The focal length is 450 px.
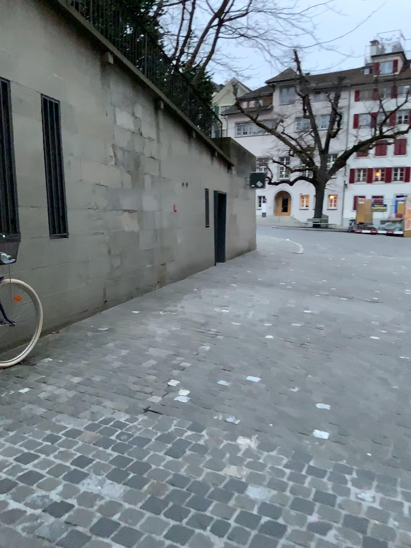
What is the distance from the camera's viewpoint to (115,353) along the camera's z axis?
4.03 m

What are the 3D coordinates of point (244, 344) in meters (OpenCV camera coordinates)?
(0.39, 0.77, 4.52)

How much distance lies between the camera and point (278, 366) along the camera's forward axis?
3945 millimetres

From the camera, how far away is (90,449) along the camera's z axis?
2428mm

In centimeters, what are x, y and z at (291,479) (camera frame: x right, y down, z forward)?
(43, 106, 227)

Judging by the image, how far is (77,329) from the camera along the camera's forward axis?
4.68 metres

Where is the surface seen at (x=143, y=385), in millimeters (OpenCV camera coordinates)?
(-453, 868, 3350)

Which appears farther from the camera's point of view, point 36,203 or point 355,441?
point 36,203

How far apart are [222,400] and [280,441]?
61 cm

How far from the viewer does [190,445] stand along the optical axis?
2.55 meters

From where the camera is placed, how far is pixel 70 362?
3760 millimetres

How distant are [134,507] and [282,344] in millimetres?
2831

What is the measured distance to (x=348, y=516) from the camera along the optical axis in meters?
2.01

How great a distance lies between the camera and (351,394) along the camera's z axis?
3.42 m

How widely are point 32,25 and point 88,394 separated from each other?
3.63 metres

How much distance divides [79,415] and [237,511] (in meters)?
1.24

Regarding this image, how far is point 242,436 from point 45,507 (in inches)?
45.8

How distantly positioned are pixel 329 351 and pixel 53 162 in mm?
3416

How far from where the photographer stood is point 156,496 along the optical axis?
2.07 metres
